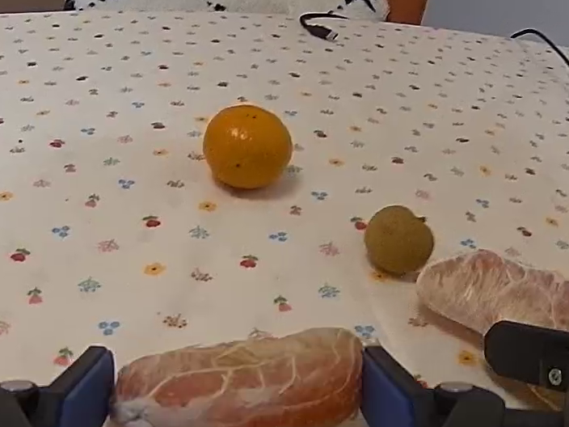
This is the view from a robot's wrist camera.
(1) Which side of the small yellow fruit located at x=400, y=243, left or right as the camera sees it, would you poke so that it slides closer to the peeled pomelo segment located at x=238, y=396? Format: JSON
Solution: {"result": "right"}
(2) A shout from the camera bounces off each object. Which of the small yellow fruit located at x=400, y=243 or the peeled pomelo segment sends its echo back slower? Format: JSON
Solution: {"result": "the small yellow fruit"}
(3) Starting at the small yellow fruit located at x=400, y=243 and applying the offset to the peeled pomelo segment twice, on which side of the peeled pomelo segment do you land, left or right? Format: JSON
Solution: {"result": "left"}
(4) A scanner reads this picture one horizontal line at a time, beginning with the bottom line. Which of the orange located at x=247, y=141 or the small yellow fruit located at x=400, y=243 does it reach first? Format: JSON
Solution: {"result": "the small yellow fruit"}
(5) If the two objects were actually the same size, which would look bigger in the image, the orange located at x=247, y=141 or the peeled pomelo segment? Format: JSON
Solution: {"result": "the peeled pomelo segment"}
